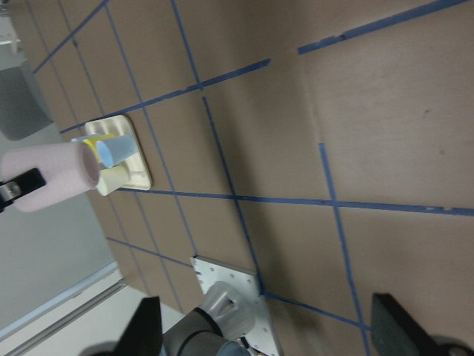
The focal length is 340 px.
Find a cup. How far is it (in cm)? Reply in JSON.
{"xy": [114, 150], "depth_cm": 89.7}
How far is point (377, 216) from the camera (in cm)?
50.1
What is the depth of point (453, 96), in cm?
37.2
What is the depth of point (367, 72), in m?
0.427
